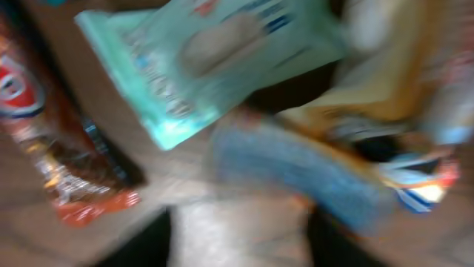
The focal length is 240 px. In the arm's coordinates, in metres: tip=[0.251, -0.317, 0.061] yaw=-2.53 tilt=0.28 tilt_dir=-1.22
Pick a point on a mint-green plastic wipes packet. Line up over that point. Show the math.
Mint-green plastic wipes packet: pixel (189, 54)
Spot straight below the gripper: (229, 164)
Gap right in the picture ~ -0.022 m
Gap up in the picture ~ 0.068 m
Picture right, in the arm's axes = (cos(yaw), sin(yaw)) = (cos(-2.53), sin(-2.53)) = (-0.819, -0.574)
Picture up, in the arm's axes = (-sin(yaw), cos(yaw)) = (0.574, -0.819)
Move = gap right * picture right + gap up * picture up = -0.022 * (-0.819, -0.574) + 0.068 * (0.574, -0.819) = (0.057, -0.043) m
Target = tip + move = (0.251, -0.317) + (0.057, -0.043) = (0.308, -0.360) m
Length of the move = sqrt(0.057**2 + (-0.043)**2) = 0.071 m
Lined up already (within 0.02 m)? 0.071 >= 0.02, so no
